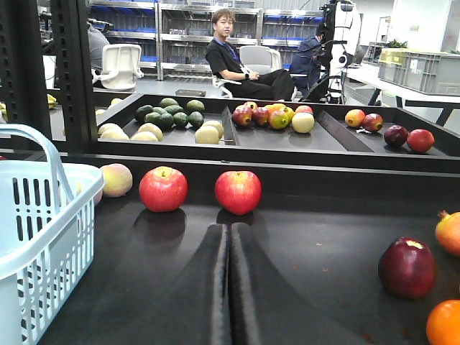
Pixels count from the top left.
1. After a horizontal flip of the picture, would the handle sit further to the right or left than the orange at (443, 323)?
Right.
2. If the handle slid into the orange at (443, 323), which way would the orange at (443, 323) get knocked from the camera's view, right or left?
Right.
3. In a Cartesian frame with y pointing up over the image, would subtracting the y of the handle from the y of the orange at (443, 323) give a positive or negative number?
Negative.
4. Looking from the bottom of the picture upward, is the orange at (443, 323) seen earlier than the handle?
Yes.
